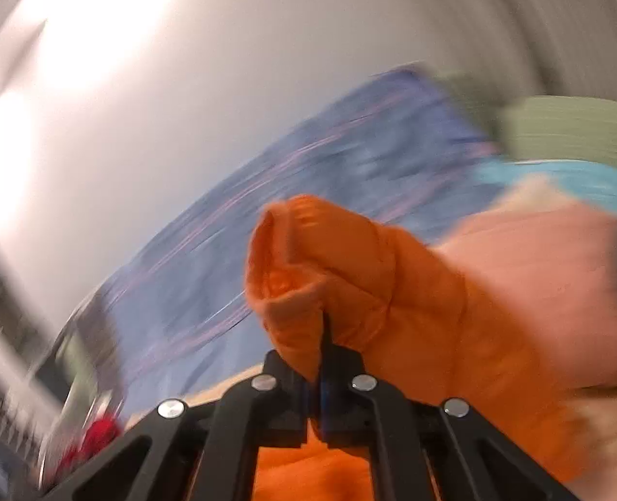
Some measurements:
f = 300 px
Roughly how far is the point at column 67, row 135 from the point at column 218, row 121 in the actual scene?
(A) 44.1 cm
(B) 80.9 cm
B
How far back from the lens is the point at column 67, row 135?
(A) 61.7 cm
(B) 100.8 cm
B
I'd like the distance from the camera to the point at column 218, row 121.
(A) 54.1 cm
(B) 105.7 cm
B
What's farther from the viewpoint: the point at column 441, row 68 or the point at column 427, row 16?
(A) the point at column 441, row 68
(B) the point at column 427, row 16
A
